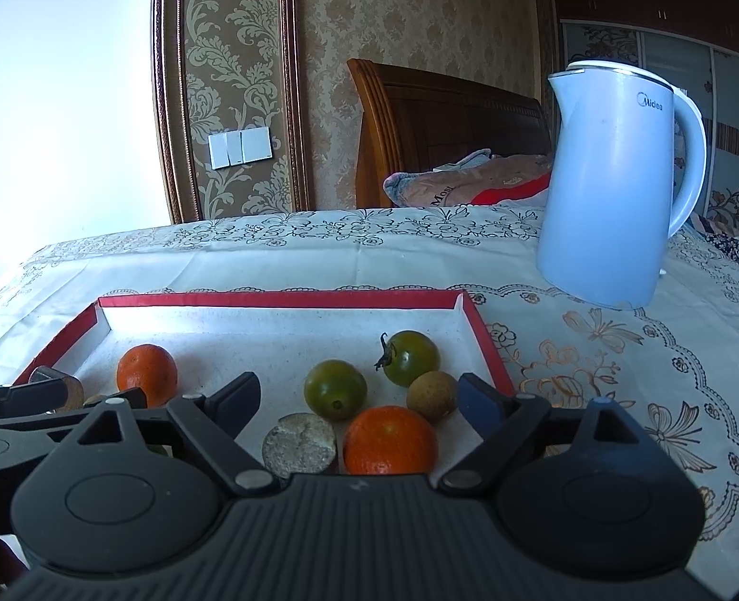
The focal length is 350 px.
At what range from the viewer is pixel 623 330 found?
25.0 centimetres

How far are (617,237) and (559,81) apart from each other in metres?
0.16

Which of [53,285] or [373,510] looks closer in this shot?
[373,510]

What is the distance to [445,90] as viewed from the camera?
126.1cm

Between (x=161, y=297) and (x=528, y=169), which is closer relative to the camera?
(x=161, y=297)

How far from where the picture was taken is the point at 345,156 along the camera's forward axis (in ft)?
3.70

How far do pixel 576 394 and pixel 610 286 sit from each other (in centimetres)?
14.8

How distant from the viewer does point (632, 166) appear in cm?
23.7

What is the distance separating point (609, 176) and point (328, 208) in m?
0.99

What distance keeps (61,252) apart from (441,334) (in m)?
0.68

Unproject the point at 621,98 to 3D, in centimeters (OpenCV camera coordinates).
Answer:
(22.3, -17.3, 21.3)

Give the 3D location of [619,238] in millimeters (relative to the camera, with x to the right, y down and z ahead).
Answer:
(232, -55, 266)

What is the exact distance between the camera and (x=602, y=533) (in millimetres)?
38

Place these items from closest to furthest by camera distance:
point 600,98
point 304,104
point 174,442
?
point 174,442
point 600,98
point 304,104

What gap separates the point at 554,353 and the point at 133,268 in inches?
18.74

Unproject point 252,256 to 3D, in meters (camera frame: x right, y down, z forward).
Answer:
(-0.136, -0.051, 0.399)

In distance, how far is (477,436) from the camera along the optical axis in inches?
6.99

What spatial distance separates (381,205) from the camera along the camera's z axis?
1.14 m

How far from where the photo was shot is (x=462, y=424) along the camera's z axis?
0.18 meters

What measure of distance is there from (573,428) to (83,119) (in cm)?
96.2

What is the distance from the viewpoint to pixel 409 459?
0.453 ft

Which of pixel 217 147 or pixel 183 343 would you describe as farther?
pixel 217 147

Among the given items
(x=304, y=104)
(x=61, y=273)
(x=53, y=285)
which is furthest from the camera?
(x=304, y=104)
